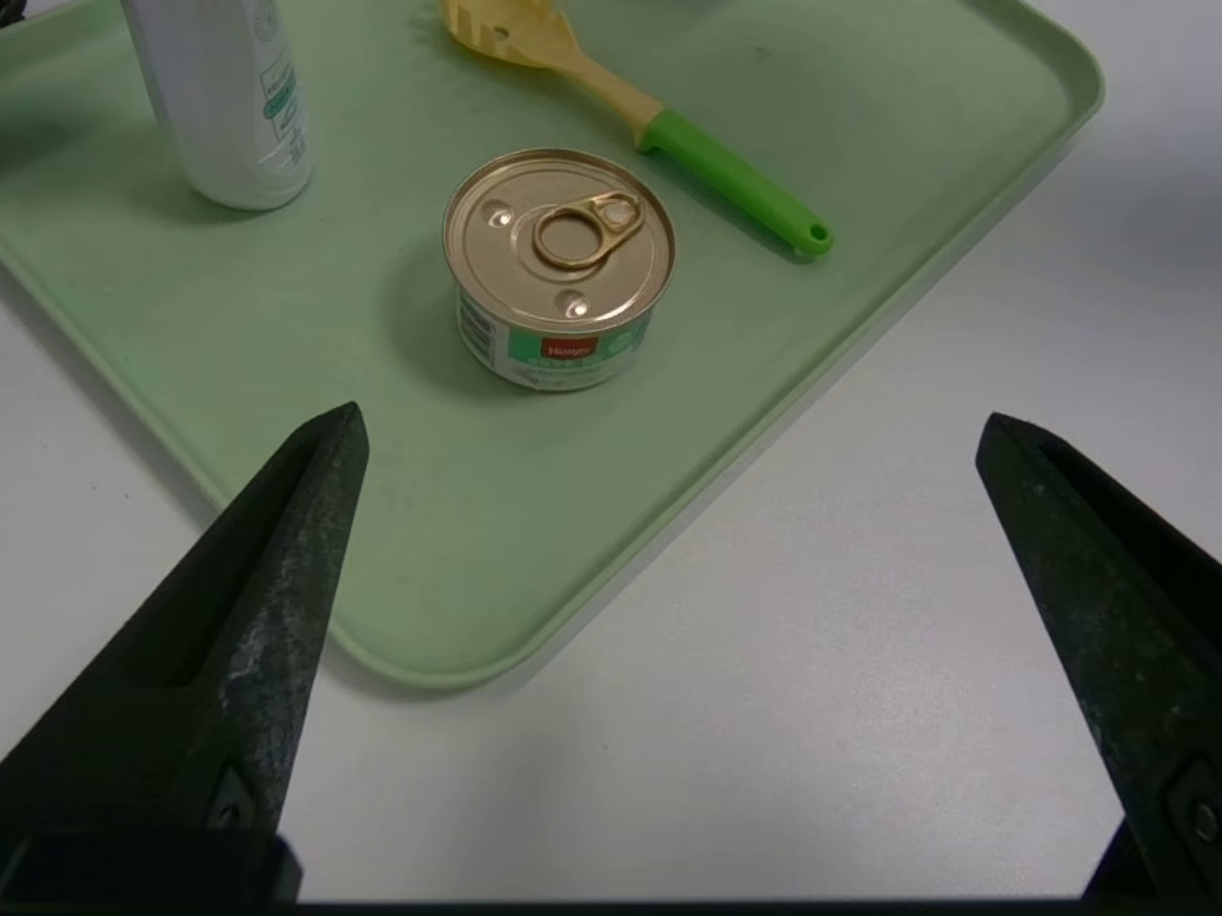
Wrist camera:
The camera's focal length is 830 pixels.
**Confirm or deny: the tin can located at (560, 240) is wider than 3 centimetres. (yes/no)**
Yes.

